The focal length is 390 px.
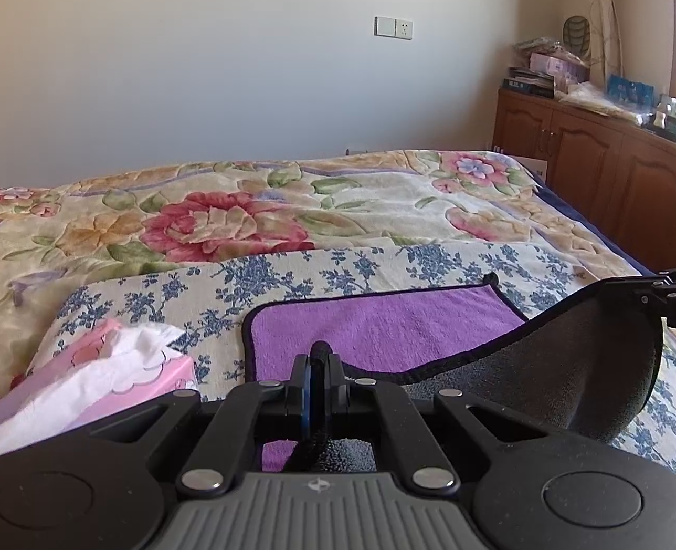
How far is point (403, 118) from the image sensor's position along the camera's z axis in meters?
1.602

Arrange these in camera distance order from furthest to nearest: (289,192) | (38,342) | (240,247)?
(289,192)
(240,247)
(38,342)

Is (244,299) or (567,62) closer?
(244,299)

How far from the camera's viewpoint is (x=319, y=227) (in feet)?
2.007

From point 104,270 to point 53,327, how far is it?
0.415 feet

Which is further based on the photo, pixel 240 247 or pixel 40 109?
pixel 40 109

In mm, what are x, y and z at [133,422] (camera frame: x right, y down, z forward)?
(-46, 34, 76)

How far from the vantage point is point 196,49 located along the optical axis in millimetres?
1236

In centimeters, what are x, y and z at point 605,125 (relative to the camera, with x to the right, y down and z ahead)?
(96.5, -52.9, 107.9)

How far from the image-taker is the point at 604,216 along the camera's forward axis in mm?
1163

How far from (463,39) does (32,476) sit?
6.209ft

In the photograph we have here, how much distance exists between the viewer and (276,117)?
1.466m

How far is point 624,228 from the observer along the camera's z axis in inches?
42.70

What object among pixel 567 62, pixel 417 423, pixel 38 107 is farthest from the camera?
pixel 567 62

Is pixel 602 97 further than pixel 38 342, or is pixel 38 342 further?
pixel 602 97

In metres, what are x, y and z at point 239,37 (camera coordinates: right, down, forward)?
(-0.367, -0.907, 1.256)

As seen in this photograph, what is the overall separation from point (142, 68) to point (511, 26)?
65.06 inches

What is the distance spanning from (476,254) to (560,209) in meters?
0.422

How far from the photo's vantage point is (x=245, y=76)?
4.422 ft

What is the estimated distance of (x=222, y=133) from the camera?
4.715 ft

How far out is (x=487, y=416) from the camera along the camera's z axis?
8.5cm

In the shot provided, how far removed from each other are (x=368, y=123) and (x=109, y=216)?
1238 mm

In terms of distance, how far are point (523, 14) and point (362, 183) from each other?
1530 mm
